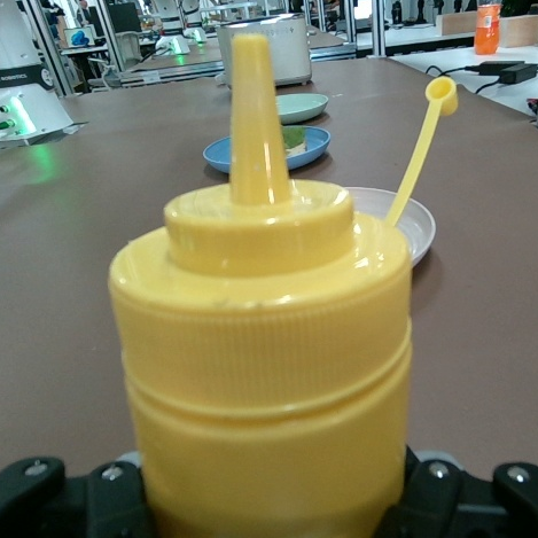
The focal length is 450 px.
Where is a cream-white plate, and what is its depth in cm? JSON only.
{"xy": [415, 223], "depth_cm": 42.7}
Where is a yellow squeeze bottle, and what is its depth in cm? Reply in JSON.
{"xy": [263, 308], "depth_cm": 6.5}
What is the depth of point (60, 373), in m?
0.313
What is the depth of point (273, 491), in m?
0.074
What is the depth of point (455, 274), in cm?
37.1
